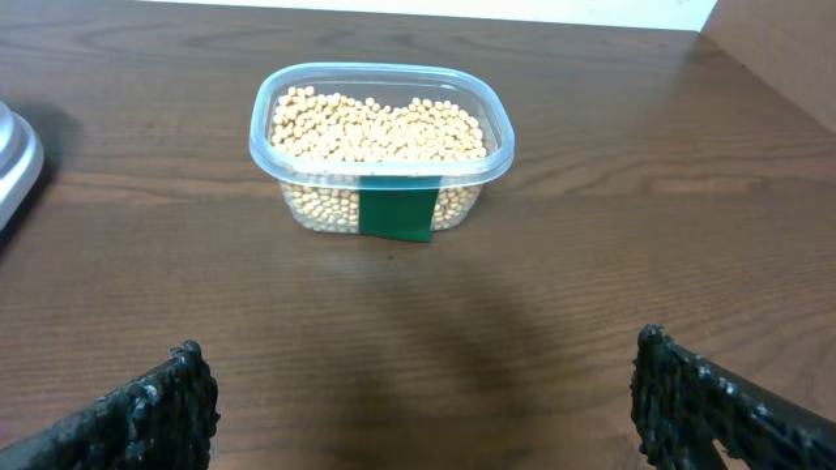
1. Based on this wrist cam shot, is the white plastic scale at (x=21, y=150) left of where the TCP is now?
Yes
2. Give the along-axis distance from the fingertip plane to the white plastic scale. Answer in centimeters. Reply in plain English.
Counting only the direction the gripper points, the white plastic scale is ahead of the jaw tips by 20.0 cm.
